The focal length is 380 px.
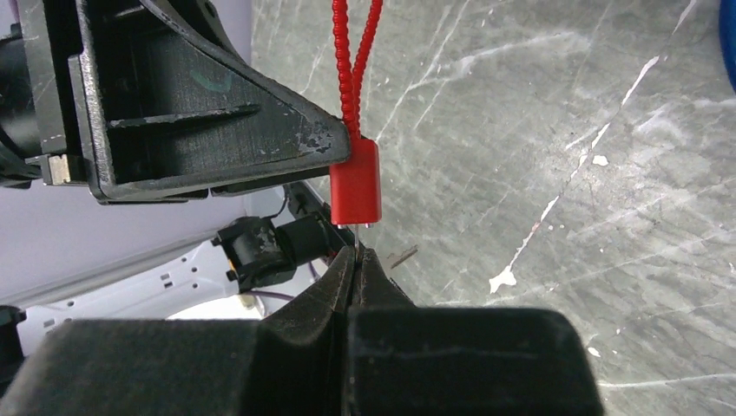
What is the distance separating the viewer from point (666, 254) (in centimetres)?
22.0

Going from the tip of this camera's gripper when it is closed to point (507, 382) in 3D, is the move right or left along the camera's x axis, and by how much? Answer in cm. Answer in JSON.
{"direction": "right", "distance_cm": 1.6}

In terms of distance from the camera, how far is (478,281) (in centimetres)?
34.6

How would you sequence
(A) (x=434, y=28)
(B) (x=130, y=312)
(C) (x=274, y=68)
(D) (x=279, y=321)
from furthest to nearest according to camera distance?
(C) (x=274, y=68), (B) (x=130, y=312), (A) (x=434, y=28), (D) (x=279, y=321)

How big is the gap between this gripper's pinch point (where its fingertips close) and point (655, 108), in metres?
0.183

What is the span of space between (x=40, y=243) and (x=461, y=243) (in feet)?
2.187

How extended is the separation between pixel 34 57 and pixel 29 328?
1.199 feet

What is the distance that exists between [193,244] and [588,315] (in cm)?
72.2

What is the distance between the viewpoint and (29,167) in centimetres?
16.1

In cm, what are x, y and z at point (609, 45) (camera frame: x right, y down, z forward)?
(13.4, -9.2, 21.2)

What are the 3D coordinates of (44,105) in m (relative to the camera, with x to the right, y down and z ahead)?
(-0.111, -0.034, 0.126)

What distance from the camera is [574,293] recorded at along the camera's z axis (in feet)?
0.896

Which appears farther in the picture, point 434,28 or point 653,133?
point 434,28

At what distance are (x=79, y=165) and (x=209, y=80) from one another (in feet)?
0.168

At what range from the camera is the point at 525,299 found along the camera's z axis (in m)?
0.309

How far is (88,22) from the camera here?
0.405ft

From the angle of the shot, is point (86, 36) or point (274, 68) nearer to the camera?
point (86, 36)

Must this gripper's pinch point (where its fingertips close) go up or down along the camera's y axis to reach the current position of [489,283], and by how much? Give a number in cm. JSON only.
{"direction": "down", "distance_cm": 5.1}

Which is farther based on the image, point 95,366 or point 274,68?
point 274,68

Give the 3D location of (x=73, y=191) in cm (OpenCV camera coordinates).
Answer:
(-47.5, -2.4, 58.6)

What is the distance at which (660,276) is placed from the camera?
225mm

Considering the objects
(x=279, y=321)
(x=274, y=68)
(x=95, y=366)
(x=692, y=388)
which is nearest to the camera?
(x=95, y=366)

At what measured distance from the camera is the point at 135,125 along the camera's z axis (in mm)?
126

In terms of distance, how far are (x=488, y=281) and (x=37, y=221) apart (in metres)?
0.672

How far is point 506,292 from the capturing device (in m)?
0.324

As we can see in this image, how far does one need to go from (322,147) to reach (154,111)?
6.4 centimetres

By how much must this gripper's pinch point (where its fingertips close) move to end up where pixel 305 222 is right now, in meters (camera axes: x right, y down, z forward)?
(-0.090, 0.004, 0.373)
